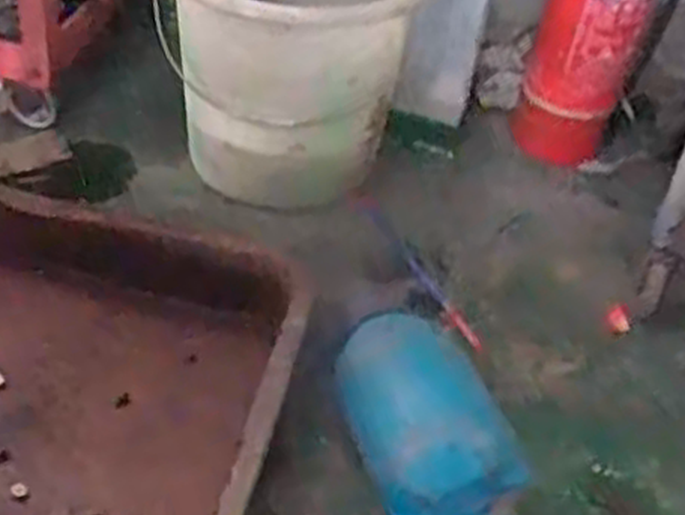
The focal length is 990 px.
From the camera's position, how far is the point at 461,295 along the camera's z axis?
1.166m

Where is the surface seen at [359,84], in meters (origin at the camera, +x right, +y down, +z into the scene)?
(0.019, -0.194, 1.111)

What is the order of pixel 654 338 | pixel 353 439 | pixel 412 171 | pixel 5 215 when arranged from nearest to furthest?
pixel 353 439
pixel 5 215
pixel 654 338
pixel 412 171

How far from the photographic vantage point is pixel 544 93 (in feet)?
4.250

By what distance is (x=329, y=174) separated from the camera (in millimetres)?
1189

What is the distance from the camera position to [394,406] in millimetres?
910

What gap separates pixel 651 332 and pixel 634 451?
0.652 feet

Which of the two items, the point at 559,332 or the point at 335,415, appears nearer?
the point at 335,415

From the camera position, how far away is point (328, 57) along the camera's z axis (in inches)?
41.71

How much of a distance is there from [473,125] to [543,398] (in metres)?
0.431

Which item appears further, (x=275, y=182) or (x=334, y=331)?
(x=275, y=182)

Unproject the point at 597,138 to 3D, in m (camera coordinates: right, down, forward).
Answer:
(0.341, -0.160, 1.363)

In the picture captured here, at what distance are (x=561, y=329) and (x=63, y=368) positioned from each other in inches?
21.59

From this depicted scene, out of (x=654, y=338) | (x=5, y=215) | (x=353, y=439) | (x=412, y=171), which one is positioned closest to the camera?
(x=353, y=439)

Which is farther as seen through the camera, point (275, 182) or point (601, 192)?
point (601, 192)

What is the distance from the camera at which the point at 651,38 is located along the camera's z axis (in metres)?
1.264

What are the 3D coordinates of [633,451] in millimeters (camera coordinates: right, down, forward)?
(276, 185, 980)

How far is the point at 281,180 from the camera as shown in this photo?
119.4 cm

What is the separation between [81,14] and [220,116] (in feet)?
0.986

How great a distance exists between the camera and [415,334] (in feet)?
3.075

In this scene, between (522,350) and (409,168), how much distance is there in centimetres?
31.1

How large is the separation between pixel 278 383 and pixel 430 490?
159 millimetres

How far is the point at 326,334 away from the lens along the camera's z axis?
96.0cm
